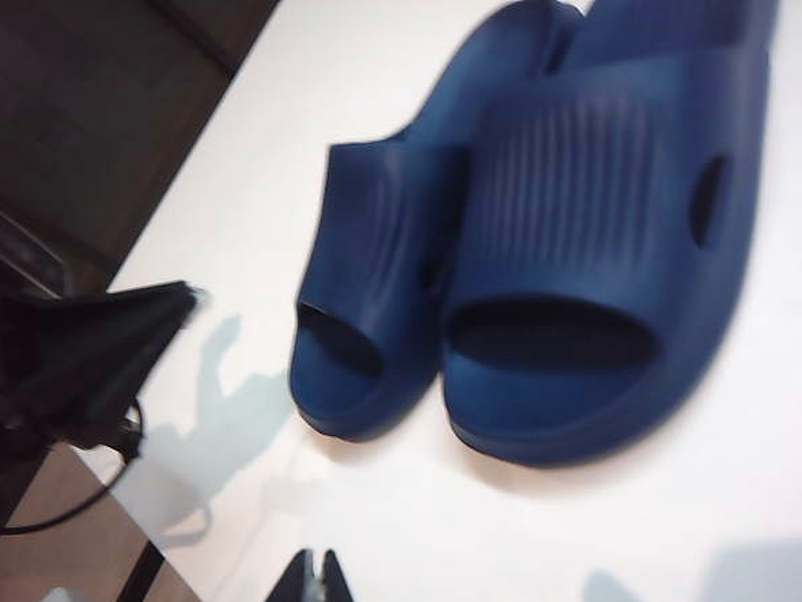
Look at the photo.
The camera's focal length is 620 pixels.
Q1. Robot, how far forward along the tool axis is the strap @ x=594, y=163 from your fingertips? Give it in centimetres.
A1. 16.1 cm along the approach axis.

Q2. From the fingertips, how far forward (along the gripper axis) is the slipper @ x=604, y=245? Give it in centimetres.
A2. I'd say 14.2 cm.

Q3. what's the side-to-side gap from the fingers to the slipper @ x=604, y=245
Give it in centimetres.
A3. It comes to 8.7 cm right.

